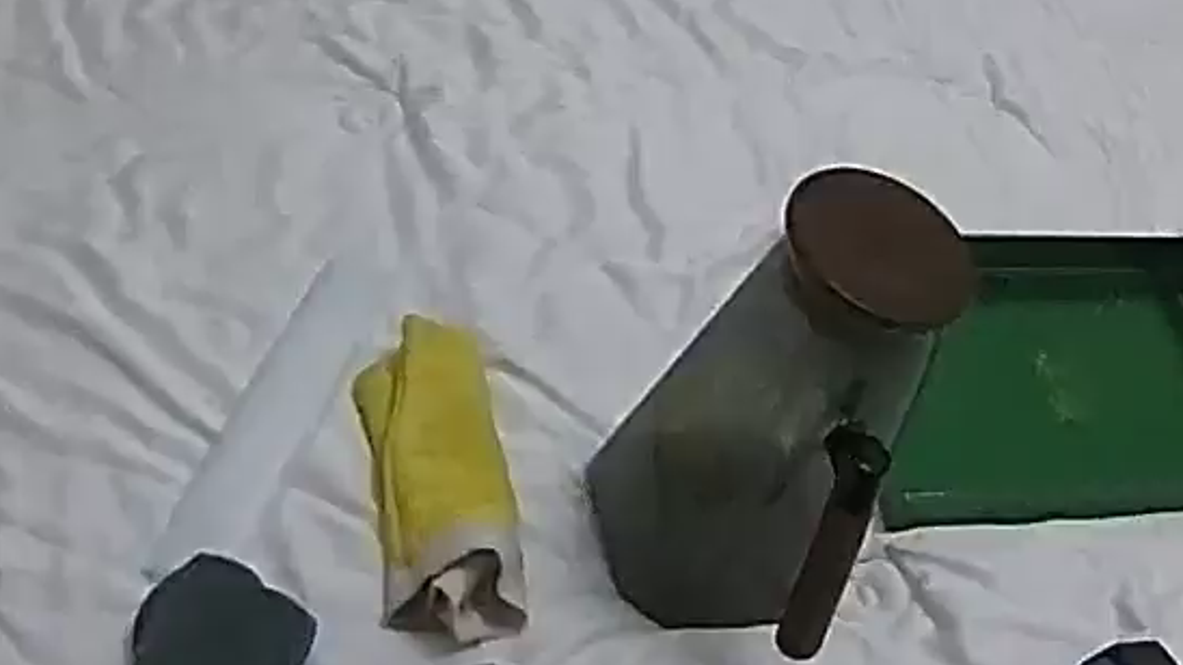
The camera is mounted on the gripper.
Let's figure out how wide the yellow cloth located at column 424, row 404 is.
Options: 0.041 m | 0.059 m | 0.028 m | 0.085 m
0.059 m
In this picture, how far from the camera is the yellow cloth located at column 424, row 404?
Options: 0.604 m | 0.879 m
0.604 m
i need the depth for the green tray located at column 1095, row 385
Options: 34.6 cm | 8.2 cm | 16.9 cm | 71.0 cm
71.0 cm
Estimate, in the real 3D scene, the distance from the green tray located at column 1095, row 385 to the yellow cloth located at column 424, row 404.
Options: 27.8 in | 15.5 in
15.5 in
